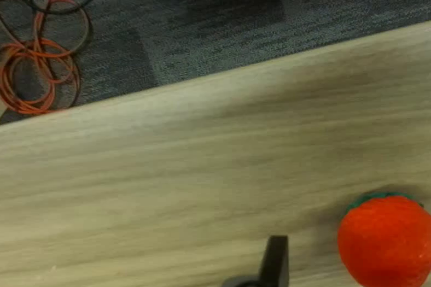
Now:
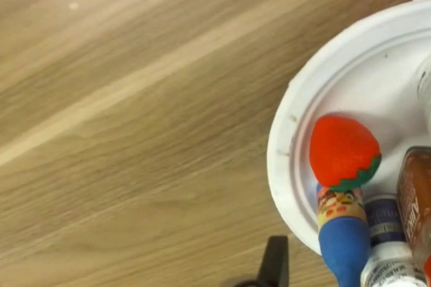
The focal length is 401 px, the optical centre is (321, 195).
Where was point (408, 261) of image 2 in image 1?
out of view
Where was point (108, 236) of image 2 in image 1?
out of view
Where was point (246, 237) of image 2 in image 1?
out of view
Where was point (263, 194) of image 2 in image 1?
out of view
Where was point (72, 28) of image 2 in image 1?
out of view
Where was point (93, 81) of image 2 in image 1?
out of view
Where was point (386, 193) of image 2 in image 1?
out of view
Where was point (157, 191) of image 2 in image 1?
out of view
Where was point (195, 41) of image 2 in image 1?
out of view
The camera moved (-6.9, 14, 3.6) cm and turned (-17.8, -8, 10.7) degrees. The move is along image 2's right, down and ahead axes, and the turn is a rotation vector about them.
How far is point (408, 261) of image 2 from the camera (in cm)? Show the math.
Match in image 1: out of view, so can't triangulate
Depth ≈ 24.6 cm
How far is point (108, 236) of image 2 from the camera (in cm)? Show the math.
Match in image 1: out of view, so can't triangulate
Depth ≈ 33.4 cm
